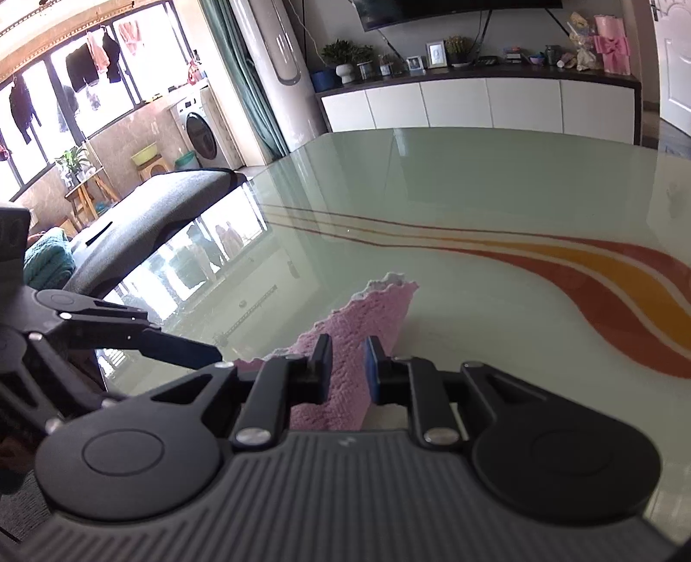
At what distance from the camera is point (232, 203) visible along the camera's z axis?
59.0 cm

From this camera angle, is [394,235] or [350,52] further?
[350,52]

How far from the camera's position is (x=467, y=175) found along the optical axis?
1.342 feet

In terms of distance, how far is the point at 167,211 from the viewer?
2.911ft

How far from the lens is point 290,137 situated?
2.337m

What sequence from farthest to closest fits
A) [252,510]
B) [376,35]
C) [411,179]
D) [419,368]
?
[376,35] → [411,179] → [419,368] → [252,510]

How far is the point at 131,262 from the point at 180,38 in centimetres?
346.9

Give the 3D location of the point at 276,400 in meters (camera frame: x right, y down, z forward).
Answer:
(-0.017, 0.031, 0.069)

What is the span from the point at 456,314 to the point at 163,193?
119.6 cm

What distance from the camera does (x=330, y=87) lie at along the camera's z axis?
2.090 m

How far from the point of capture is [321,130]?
7.546 feet

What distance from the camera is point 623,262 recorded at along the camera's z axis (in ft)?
0.707

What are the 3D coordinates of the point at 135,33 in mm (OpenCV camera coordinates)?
(-2325, -2565, 2165)

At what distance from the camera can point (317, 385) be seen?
86 millimetres

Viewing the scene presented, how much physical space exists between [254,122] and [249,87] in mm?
312

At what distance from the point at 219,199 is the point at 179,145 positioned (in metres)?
2.945

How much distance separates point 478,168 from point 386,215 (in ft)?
0.536

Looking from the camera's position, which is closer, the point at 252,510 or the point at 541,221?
the point at 252,510

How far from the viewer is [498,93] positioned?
130.3cm

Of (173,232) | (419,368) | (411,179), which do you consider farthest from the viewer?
(173,232)

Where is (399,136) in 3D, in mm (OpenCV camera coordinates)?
(104, -271, 611)

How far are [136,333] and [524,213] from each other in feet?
1.251

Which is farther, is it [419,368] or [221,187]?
[221,187]
